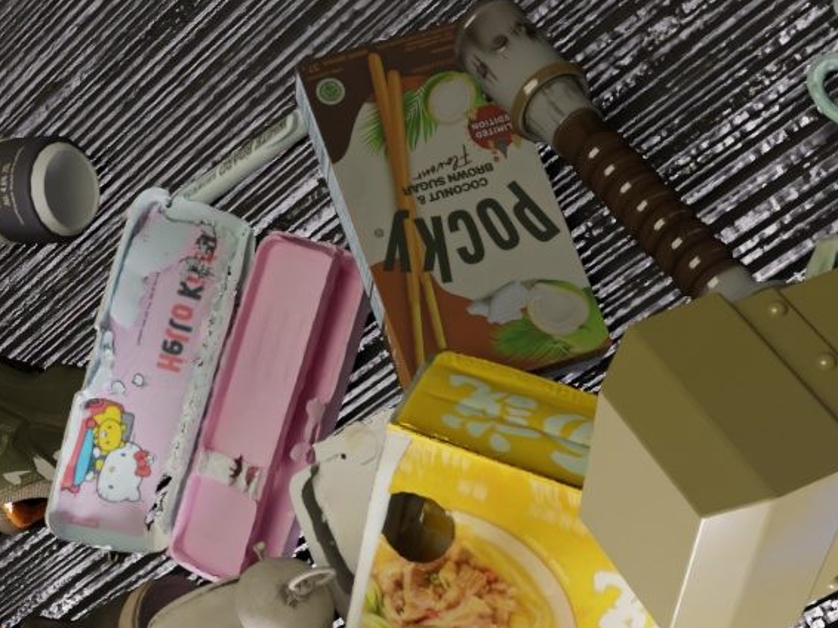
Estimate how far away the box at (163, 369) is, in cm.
76.3
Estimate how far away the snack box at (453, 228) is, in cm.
68.3
